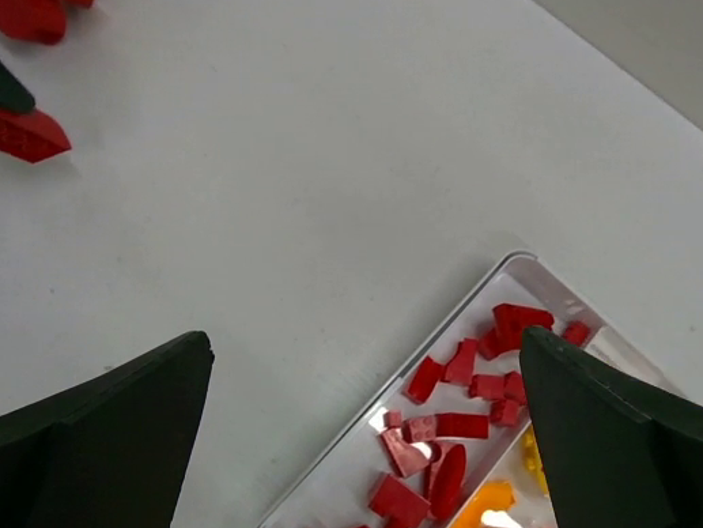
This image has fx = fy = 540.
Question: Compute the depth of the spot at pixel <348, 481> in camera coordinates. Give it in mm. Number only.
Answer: 347

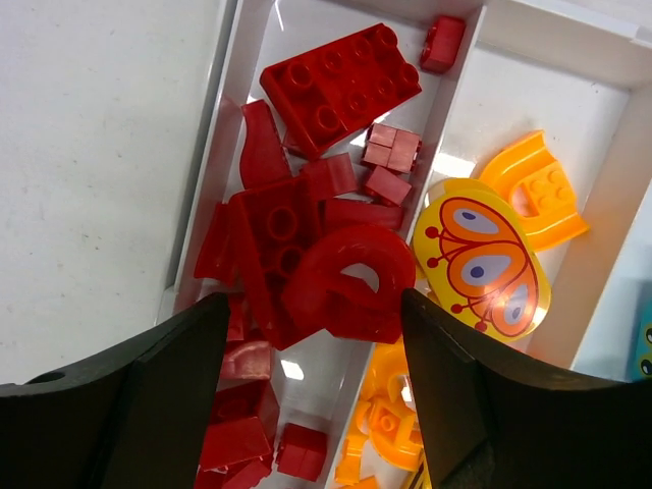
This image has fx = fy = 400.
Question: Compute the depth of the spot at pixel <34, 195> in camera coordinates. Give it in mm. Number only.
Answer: 190

